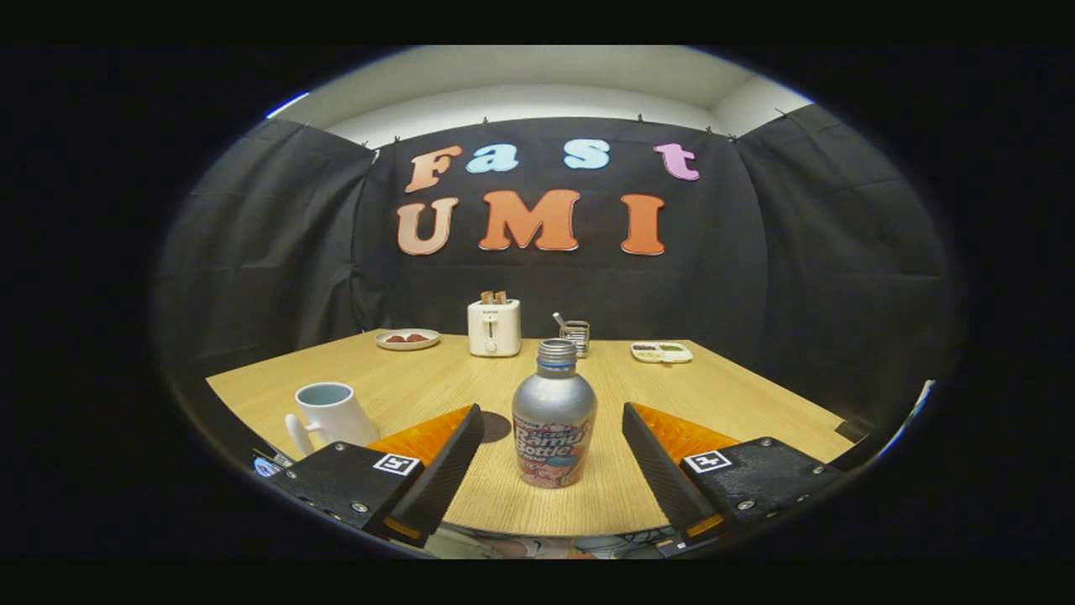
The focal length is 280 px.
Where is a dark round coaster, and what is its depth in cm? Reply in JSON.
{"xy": [495, 427], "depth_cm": 32.1}
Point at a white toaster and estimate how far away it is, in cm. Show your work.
Pixel: (494, 326)
Edges: (467, 329), (519, 327)
Size in pixels = sqrt((519 - 467)**2 + (329 - 327)**2) = 52 px
Actual size ~ 12.3 cm
Distance = focal length * actual size / size in pixels = 280 * 12.3 / 52 = 66.2 cm
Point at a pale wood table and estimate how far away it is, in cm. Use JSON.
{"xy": [714, 395], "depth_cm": 38.0}
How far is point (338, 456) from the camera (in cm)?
6.2
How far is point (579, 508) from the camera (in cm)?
17.2
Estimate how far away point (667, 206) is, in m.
0.811
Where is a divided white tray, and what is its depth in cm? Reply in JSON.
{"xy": [662, 352], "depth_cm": 60.6}
